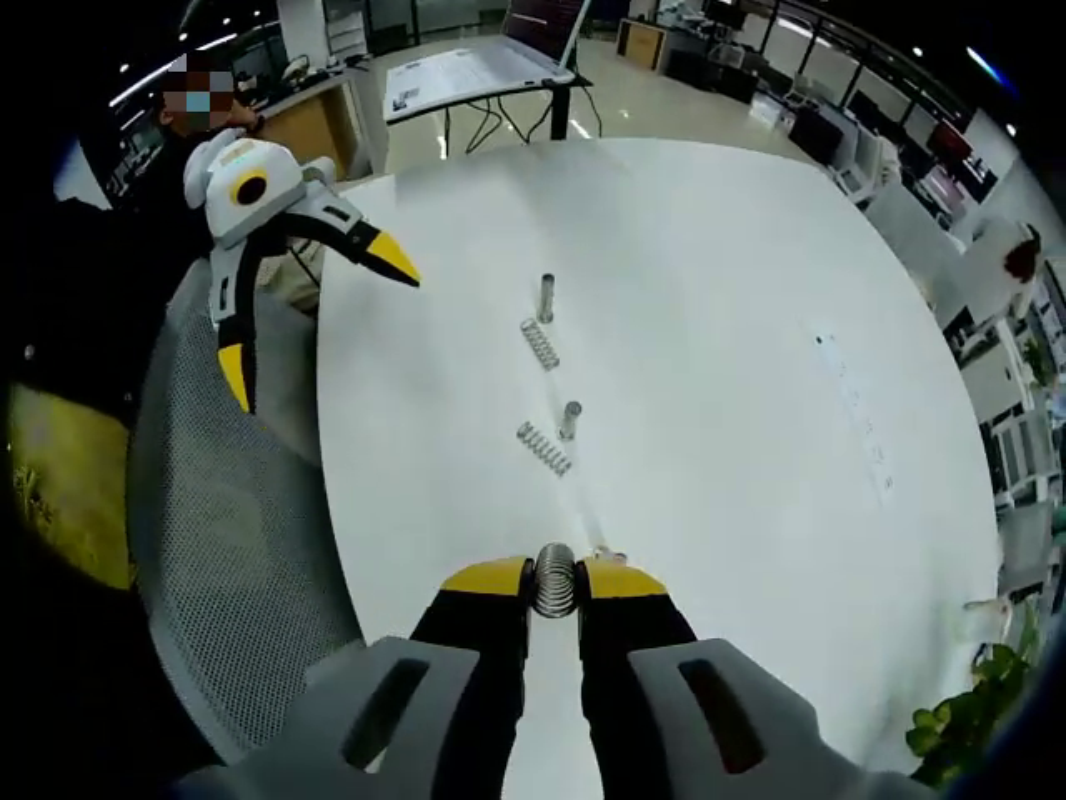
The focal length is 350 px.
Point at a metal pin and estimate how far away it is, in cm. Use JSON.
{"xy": [545, 315], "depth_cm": 33.0}
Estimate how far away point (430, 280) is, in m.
0.35
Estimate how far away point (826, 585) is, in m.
0.25
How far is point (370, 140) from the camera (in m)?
1.51
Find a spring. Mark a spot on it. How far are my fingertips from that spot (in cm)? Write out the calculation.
Where the fingertips would meet: pixel (557, 568), depth ≈ 12.5 cm
Spring: pixel (530, 437), depth ≈ 29.5 cm
Ahead = object depth - fingertip depth = 29.5 - 12.5 = 17.0 cm
Right of the fingertips ≈ -1.8 cm
Down from the fingertips ≈ -3.6 cm
Distance = √(ahead² + right² + down²) = √(17.0² + (-1.8)² + (-3.6)²) = 17.5 cm
